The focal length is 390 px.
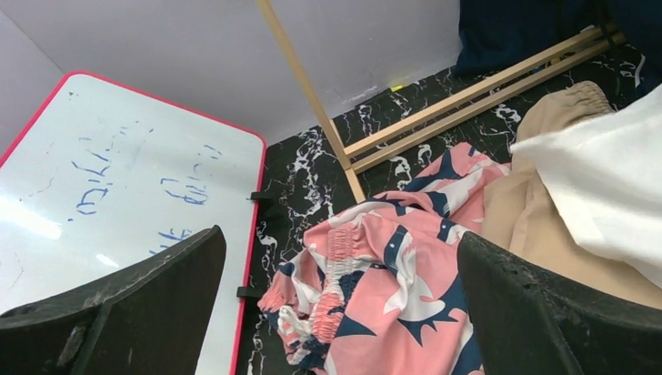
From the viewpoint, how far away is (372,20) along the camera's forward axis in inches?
25.84

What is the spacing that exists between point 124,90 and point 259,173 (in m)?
0.232

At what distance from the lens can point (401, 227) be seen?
415 mm

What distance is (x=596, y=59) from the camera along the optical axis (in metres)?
0.550

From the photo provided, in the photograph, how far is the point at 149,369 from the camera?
9.4cm

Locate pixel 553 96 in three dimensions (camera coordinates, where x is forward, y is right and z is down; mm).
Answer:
(469, 273, -111)

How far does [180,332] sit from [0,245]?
40.4 cm

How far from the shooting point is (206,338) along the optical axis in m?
0.437

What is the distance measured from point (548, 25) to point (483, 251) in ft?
1.850

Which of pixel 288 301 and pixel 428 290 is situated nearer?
pixel 428 290

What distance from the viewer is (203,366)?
0.418 m

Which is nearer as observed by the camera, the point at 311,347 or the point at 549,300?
the point at 549,300

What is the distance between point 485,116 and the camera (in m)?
0.565

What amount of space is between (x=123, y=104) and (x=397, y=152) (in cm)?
40.6

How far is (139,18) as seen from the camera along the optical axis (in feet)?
1.989

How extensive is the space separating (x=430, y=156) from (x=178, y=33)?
439 millimetres

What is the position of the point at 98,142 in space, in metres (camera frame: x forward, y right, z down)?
(0.519, -0.302, -0.059)

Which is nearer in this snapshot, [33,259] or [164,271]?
[164,271]

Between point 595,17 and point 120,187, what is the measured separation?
0.654 meters

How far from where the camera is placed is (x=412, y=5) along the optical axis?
64.8 centimetres

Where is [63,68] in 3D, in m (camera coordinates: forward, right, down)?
(0.630, -0.423, -0.188)

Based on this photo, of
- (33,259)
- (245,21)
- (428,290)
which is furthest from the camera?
(245,21)

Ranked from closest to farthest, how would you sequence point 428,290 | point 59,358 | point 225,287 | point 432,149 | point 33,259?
1. point 59,358
2. point 428,290
3. point 33,259
4. point 225,287
5. point 432,149
